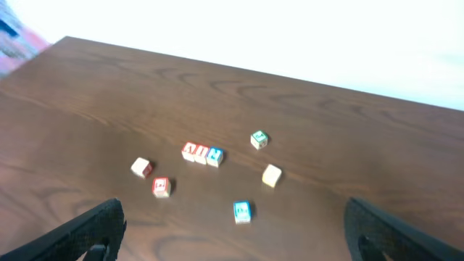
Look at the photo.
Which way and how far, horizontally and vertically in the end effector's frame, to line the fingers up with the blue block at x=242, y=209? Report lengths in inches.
Shift 0.9 inches to the right and 10.4 inches down.
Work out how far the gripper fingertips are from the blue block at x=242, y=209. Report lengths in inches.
About 15.2 inches from the blue block at x=242, y=209.
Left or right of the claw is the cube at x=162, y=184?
Confirmed: left.
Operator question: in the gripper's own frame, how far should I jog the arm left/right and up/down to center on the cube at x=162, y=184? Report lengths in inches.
Aligning the claw with the cube at x=162, y=184 in gripper coordinates takes 5.8 inches to the left and 9.6 inches down.
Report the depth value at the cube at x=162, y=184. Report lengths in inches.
Roughly 19.7 inches from the viewpoint.
